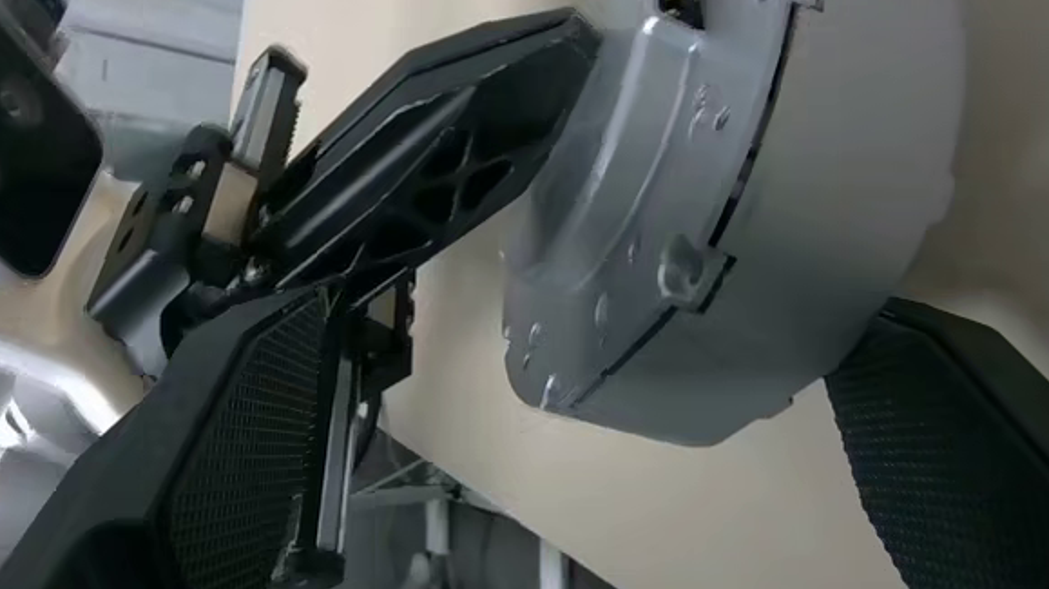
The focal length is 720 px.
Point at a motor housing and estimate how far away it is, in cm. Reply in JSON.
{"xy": [852, 158], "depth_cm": 7.5}
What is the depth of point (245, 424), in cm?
7.1
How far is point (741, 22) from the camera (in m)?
0.079
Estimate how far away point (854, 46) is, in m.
0.074
